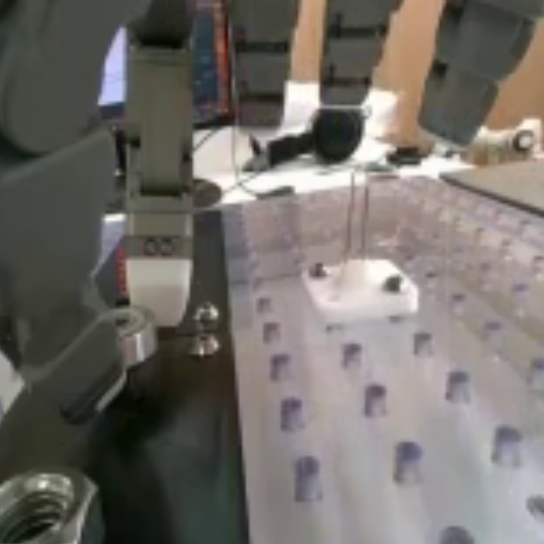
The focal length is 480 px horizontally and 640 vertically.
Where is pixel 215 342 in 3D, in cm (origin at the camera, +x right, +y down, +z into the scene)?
(-1.9, 1.8, 15.9)

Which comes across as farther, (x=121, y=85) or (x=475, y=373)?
(x=121, y=85)

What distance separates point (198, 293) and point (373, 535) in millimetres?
120

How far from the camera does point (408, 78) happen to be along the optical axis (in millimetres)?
2510

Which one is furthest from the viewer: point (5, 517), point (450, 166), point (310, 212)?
point (450, 166)

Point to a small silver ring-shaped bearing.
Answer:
(138, 335)

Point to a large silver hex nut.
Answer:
(33, 535)

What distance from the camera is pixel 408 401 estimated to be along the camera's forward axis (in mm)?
139

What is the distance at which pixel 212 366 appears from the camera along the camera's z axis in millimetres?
147

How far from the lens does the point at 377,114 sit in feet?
3.61

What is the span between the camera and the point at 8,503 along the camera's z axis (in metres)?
0.07

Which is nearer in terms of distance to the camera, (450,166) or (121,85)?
(450,166)

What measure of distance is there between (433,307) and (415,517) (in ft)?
0.32

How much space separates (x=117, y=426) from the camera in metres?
0.12

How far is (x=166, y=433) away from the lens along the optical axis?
118 millimetres

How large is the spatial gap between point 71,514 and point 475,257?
0.21m

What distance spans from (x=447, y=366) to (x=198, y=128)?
2.940 feet

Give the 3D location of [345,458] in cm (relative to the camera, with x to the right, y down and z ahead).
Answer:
(1.8, 3.5, 12.1)

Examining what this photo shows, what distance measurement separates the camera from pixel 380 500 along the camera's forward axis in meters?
0.11
